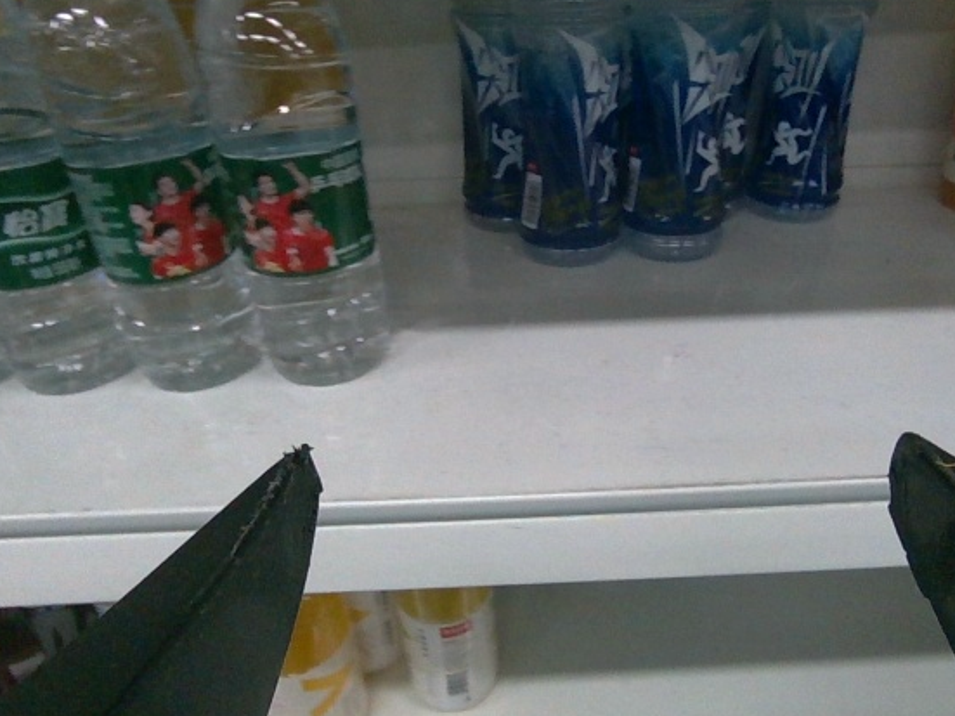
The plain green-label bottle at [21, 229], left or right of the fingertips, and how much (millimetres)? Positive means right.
-234
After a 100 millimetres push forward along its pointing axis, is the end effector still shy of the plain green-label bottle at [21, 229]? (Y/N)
Y
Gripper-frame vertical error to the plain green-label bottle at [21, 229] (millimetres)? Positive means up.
-48
